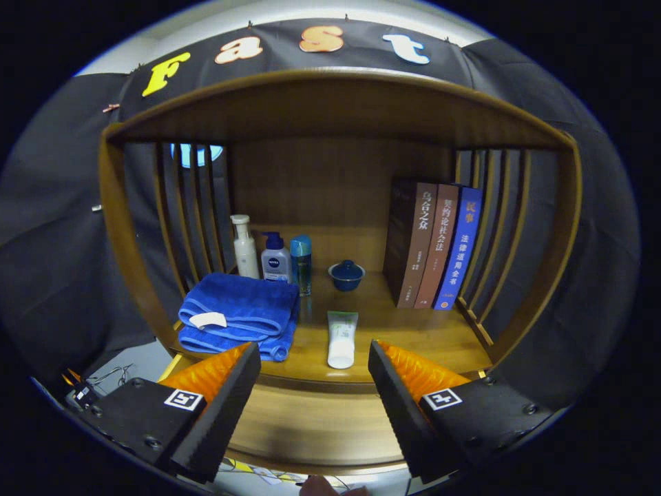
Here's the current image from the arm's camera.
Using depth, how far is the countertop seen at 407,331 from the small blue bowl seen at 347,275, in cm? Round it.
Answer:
The distance is about 17 cm.
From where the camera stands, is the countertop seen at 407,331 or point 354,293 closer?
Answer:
The countertop seen at 407,331.
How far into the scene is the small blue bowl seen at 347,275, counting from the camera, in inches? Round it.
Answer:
It's about 18 in away.
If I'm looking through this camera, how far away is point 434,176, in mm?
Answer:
448 mm or so.
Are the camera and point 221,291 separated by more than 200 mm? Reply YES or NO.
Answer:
YES
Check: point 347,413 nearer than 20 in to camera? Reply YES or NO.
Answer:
YES
